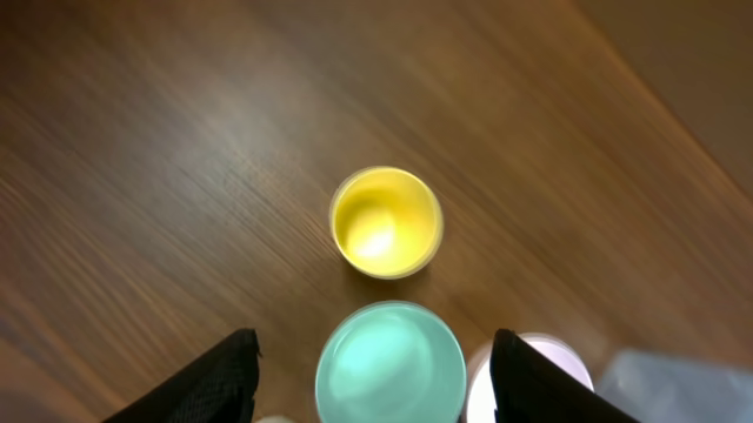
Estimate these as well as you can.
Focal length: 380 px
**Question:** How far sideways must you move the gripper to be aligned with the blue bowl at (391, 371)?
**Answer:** right by 13 millimetres

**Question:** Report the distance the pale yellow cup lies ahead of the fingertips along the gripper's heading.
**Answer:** around 234 millimetres

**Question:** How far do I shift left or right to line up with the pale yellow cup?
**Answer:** right by 7 millimetres

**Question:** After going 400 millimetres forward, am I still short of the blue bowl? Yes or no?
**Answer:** no

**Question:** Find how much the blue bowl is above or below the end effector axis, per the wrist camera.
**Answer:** down by 201 millimetres

